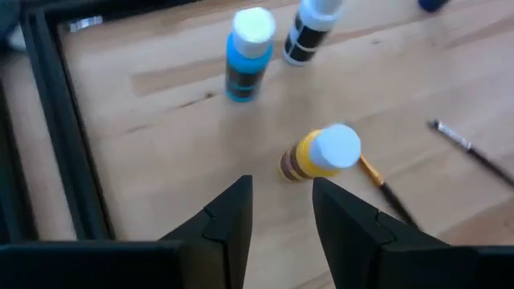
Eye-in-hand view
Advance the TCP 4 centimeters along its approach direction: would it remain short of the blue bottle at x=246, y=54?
yep
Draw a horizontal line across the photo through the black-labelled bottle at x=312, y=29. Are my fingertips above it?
nope
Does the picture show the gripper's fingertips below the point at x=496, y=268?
nope
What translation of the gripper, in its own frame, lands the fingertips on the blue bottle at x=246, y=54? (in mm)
left 19 millimeters, up 54 millimeters, forward 91 millimeters
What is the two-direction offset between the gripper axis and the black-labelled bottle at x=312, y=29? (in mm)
right 33 millimeters, up 74 millimeters
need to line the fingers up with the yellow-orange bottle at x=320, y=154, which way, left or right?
right
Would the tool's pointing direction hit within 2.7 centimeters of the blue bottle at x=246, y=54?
nope
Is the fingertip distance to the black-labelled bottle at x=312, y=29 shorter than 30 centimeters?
yep
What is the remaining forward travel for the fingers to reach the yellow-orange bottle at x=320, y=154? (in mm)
48 millimeters
